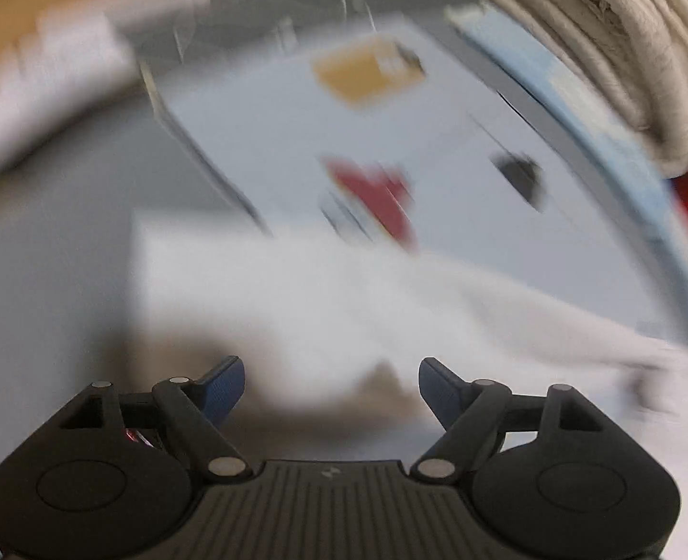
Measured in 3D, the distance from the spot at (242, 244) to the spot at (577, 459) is 7.6 in.
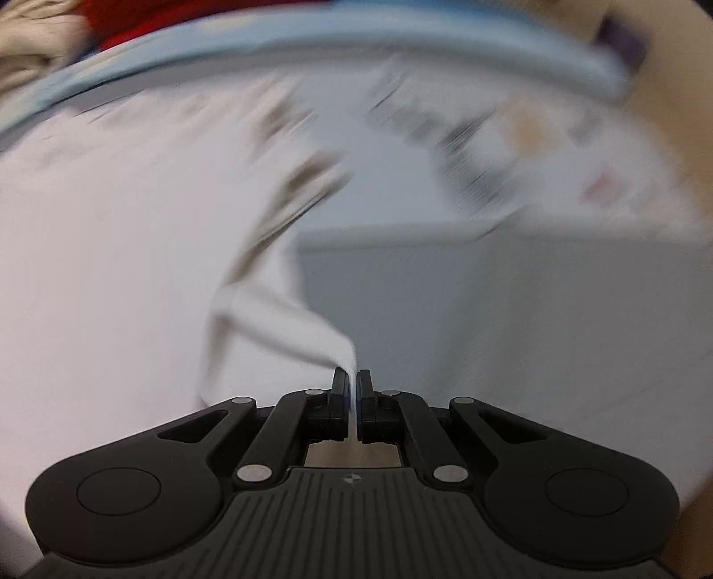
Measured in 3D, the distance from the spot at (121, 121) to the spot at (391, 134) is 14.0 in.
